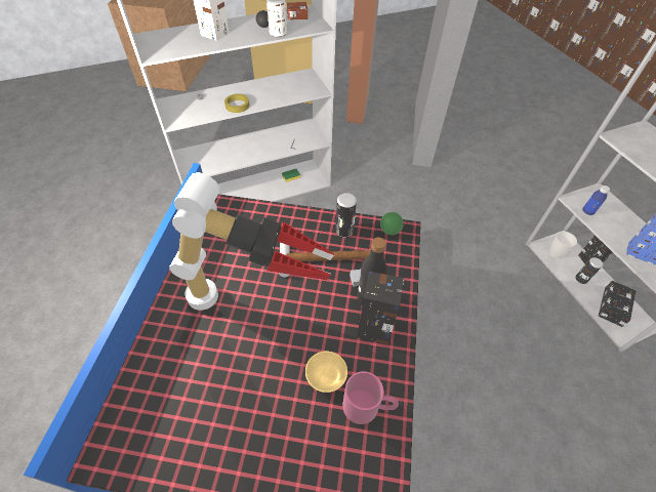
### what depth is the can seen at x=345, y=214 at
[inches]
44.6

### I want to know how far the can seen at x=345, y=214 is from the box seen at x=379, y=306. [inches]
13.1

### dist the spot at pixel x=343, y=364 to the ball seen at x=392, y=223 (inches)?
16.6

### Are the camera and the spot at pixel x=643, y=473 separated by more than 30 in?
yes

